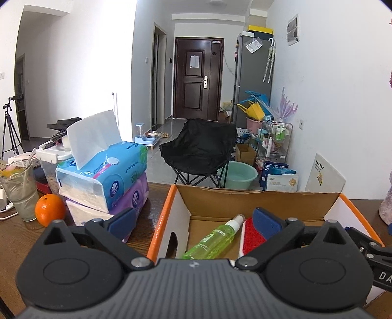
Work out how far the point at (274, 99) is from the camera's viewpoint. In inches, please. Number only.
91
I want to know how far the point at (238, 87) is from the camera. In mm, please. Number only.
2537
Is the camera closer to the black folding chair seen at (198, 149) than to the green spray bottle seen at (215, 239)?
no
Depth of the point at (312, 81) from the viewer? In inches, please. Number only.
48
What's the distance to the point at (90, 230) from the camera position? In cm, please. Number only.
8
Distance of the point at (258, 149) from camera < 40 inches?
no
